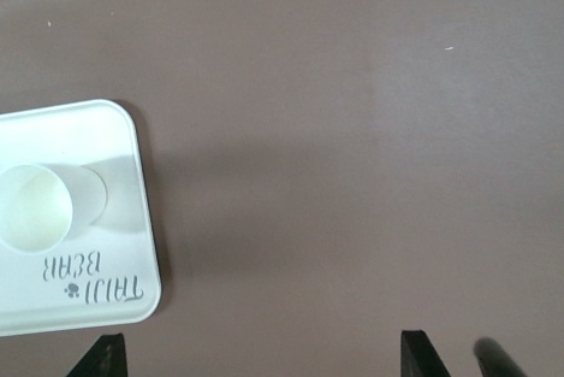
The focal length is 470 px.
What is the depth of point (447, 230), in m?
0.436
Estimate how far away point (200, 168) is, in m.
0.451
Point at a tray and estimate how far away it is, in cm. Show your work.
Pixel: (100, 278)
Opposite edges: (13, 113), (35, 331)
Span in the image = √((35 - 13)² + (331 - 113)²) = 219 px
True span ≈ 22.3 cm
Distance from the camera = focal length · true span / span in the image = 470 · 22.3 / 219 = 47.9 cm
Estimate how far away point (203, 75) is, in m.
0.443
